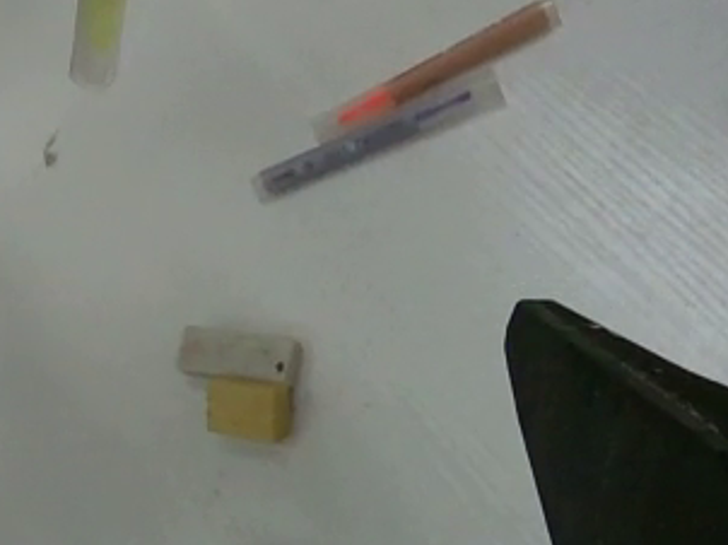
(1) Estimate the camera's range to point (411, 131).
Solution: 42.4 cm
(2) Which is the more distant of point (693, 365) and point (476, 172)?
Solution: Point (476, 172)
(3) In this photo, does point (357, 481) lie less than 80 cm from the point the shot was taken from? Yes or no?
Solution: Yes
